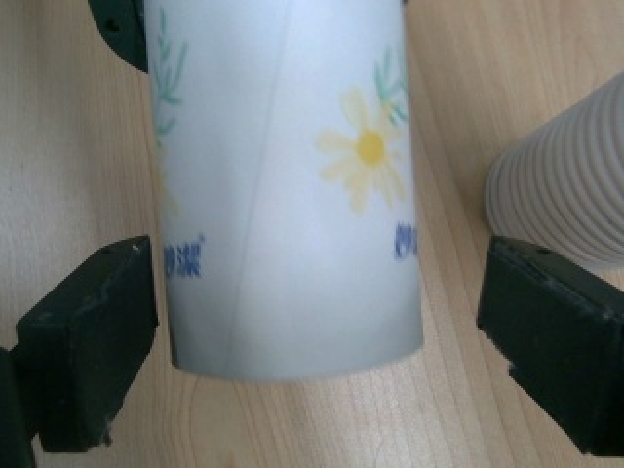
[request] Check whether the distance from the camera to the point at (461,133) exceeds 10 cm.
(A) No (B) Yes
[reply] B
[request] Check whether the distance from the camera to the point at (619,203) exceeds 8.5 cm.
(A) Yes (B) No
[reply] A
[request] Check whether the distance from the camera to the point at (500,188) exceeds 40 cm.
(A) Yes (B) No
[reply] B
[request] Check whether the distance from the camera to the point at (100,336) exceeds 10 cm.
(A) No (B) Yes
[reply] A
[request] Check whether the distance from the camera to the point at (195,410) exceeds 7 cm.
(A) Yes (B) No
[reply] A
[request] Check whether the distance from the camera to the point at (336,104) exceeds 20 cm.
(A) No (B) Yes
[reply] A
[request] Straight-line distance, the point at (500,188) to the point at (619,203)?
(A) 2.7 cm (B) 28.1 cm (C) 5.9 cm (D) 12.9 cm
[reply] C
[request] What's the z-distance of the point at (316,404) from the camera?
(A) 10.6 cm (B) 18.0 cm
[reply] B
